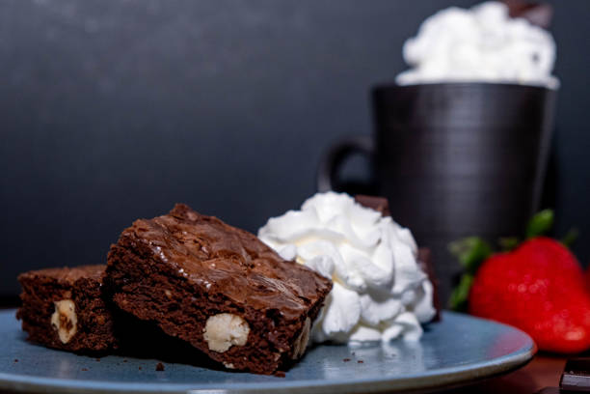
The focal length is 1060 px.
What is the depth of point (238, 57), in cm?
59.2
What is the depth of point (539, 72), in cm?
50.3
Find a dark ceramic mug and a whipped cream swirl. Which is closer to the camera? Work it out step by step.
Dark ceramic mug: at (454, 160), depth ≈ 47.7 cm
Whipped cream swirl: at (357, 267), depth ≈ 38.8 cm
Comparison: 38.8 < 47.7
Closer: whipped cream swirl
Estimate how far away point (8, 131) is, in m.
0.56
